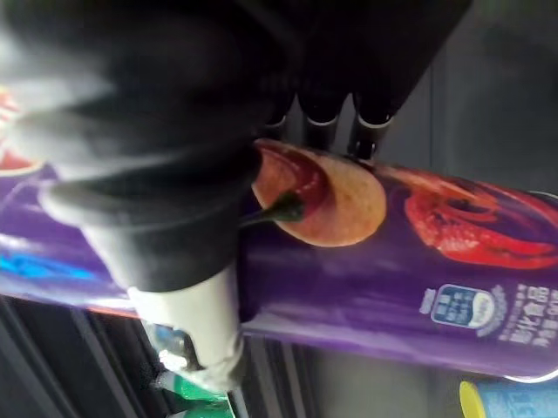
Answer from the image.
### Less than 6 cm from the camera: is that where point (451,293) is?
No.

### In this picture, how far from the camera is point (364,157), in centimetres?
13 cm.

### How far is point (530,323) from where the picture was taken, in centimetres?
8 cm.

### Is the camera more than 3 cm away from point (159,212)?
Yes.

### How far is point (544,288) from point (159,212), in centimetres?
11 cm.

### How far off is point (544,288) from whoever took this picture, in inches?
3 in.

